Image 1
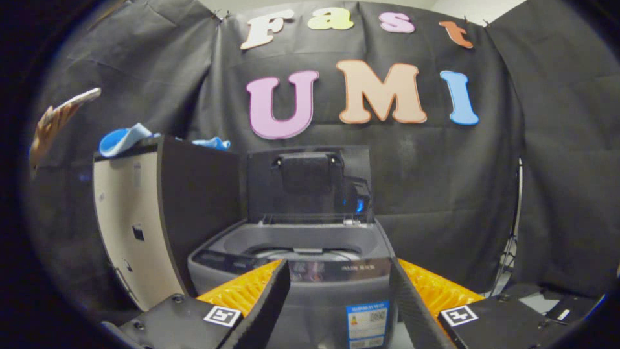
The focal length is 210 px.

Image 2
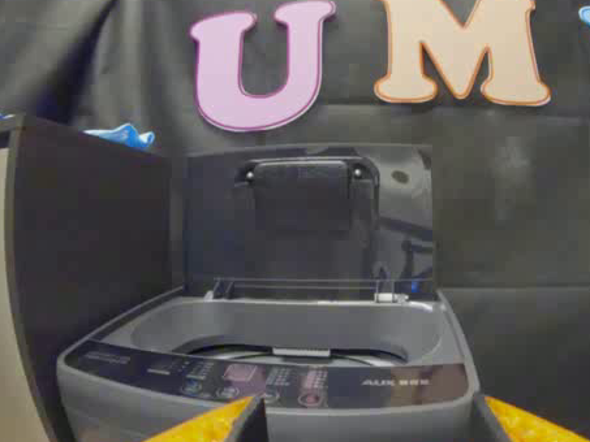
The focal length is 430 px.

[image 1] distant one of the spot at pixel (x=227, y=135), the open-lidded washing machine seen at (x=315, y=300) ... the spot at pixel (x=227, y=135)
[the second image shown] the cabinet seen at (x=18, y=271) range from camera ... 29.2 cm
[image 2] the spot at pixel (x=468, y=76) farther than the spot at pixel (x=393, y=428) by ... 43.8 cm
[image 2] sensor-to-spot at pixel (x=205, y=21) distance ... 80.5 cm
